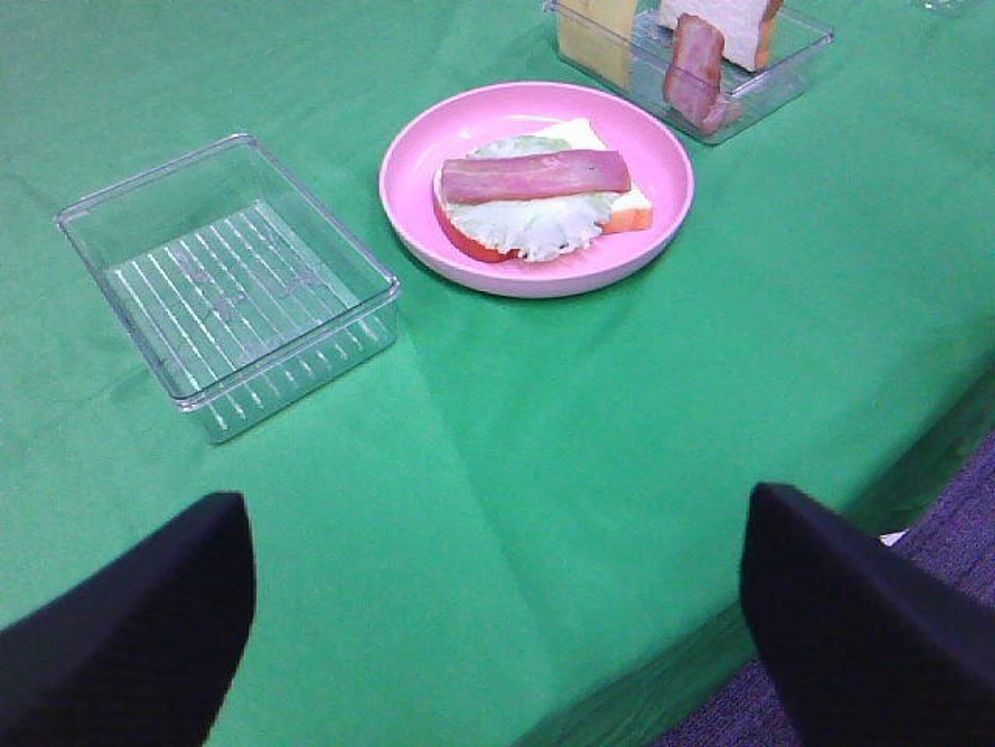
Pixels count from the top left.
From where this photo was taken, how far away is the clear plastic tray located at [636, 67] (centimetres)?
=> 60.4 centimeters
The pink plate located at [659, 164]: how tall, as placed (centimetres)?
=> 3.1 centimeters
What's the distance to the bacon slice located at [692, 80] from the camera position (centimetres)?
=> 55.8 centimeters
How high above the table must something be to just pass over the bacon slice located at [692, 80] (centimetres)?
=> 8.6 centimeters
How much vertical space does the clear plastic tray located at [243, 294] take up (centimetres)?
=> 4.9 centimeters
